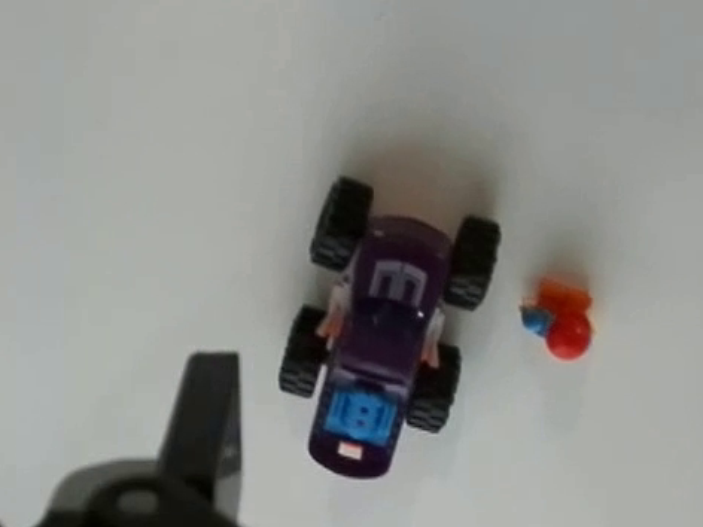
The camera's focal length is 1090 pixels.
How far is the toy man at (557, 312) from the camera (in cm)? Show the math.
Actual size ≈ 2.4 cm
Edge pixels: (532, 293), (592, 339)
Size in the image = √((592 − 532)² + (339 − 293)²) = 76 px
Depth = focal length × actual size / size in the image = 1090 × 2.4 / 76 = 34.4 cm
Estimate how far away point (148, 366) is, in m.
0.363
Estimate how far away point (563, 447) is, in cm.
35.9
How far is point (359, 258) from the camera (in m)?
0.314
